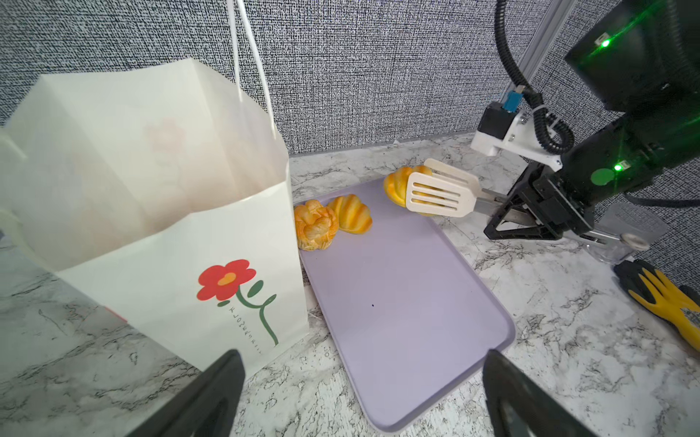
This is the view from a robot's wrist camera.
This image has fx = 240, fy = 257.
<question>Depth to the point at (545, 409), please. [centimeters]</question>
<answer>Looks like 6.3 centimeters.</answer>
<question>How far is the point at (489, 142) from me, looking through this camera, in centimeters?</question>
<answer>About 27.2 centimeters from the camera.</answer>
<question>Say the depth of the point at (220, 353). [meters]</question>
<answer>About 0.224 meters.</answer>
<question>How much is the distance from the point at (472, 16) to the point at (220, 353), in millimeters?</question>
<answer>The distance is about 741 millimeters.</answer>
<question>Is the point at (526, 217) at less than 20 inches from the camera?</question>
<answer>yes</answer>
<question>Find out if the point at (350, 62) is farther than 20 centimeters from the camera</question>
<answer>yes</answer>
